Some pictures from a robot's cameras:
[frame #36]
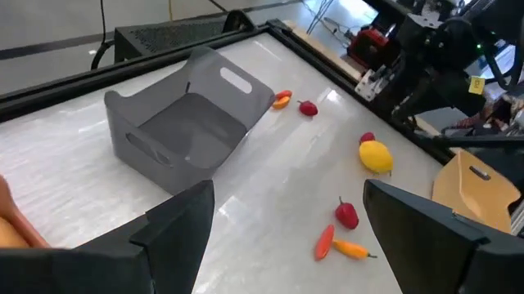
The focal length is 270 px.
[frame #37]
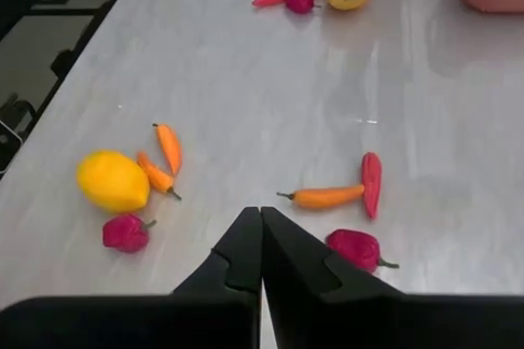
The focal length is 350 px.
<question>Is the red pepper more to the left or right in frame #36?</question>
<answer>right</answer>
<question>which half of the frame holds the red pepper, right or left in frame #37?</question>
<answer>right</answer>
